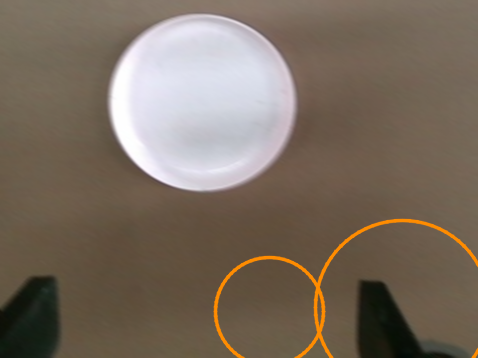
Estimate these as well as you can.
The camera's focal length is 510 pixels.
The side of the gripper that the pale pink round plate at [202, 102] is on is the left.
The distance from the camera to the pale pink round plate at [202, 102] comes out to 529 mm.
